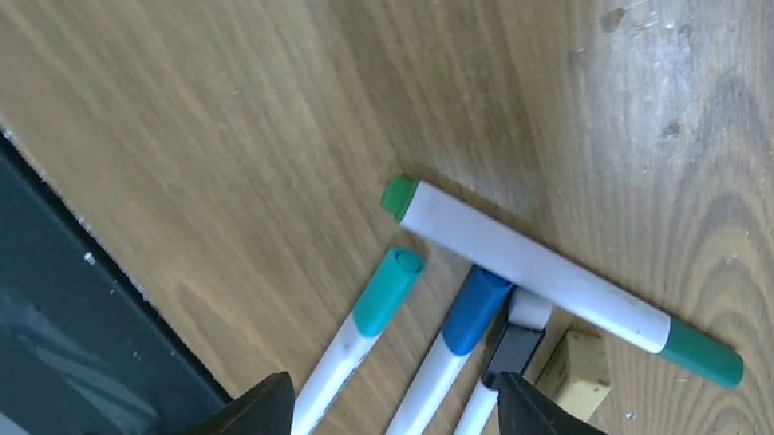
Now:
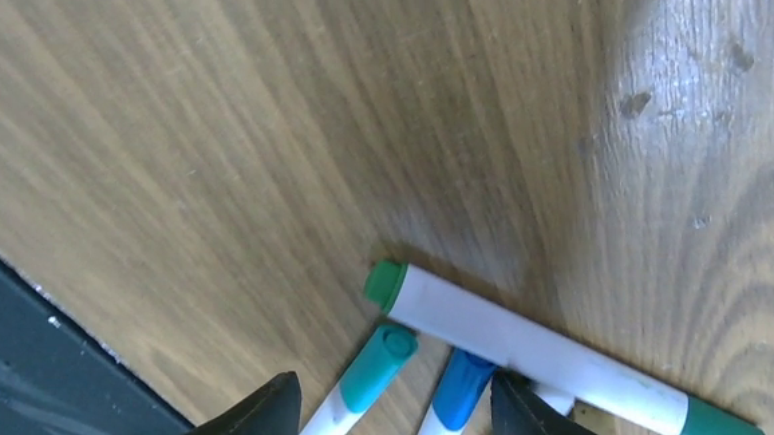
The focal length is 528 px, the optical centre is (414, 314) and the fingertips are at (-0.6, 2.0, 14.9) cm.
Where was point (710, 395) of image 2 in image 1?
[691, 317]
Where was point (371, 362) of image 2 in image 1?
[383, 284]
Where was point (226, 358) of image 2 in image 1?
[248, 291]
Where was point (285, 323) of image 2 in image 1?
[305, 249]
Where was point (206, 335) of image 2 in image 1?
[231, 266]
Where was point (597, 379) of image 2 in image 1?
[587, 293]
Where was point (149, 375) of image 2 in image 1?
[172, 315]
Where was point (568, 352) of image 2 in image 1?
[561, 265]
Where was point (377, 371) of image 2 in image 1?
[388, 290]
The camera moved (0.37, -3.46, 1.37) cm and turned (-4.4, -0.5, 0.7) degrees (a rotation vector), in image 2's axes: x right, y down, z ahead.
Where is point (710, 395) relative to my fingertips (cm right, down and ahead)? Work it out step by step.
Match in image 1: (691, 317)
Lens distortion: small
With the camera's turn undone = (691, 317) rotated by (4.4, 0.5, -0.7) degrees = (697, 273)
Disparity in y = 273 − 395 = -122 px
Pixels from centre = 273 − 314 = -41 px
Depth = (focal length × move down − pixels from centre × move ahead) / disparity = (528 × (-3.46) − (-41) × 1.37) / (-122) = (-1826.88 − (-56.17)) / (-122) = -1770.71 / (-122) = 14.5 cm
Right of the camera = (x − centre x) × depth / focal length = (710 − 414) × 14.5 / 528 = 8.1 cm
Down from the camera = (y − centre y) × depth / focal length = (395 − 314) × 14.5 / 528 = 2.2 cm
Offset = (right, down, depth) − fingertips = (8.1, 2.2, 14.5) − (-0.6, 2.0, 14.9) = (8.7, 0.2, -0.4) cm
Would the fingertips close on that exact spot? no
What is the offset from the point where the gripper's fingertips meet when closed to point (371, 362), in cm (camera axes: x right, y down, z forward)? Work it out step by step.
Match in image 1: (383, 284)
Lens distortion: small
With the camera's turn undone = (383, 284) rotated by (4.4, 0.5, -0.7) degrees = (387, 243)
Disparity in y = 243 − 362 = -119 px
Pixels from centre = 243 − 314 = -71 px
Depth = (focal length × move down − pixels from centre × move ahead) / disparity = (528 × (-3.46) − (-71) × 1.37) / (-119) = (-1826.88 − (-97.27)) / (-119) = -1729.61 / (-119) = 14.5 cm
Right of the camera = (x − centre x) × depth / focal length = (371 − 414) × 14.5 / 528 = -1.2 cm
Down from the camera = (y − centre y) × depth / focal length = (362 − 314) × 14.5 / 528 = 1.3 cm
Offset = (right, down, depth) − fingertips = (-1.2, 1.3, 14.5) − (-0.6, 2.0, 14.9) = (-0.6, -0.7, -0.4) cm
Would the fingertips close on that exact spot? yes
